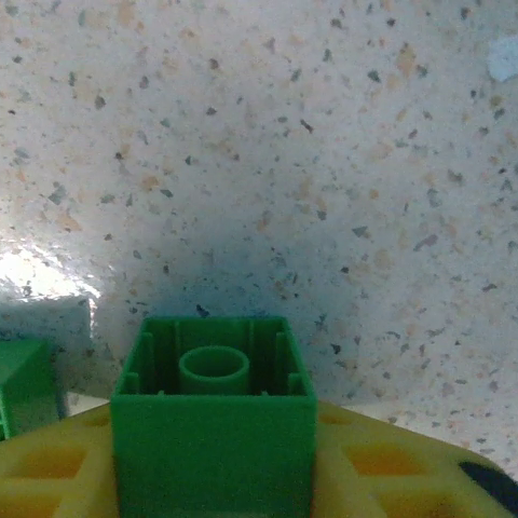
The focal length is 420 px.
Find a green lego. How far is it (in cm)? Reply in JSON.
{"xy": [214, 399], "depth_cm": 6.3}
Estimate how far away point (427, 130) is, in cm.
8.1
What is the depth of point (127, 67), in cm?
8.1
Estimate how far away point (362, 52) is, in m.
0.078
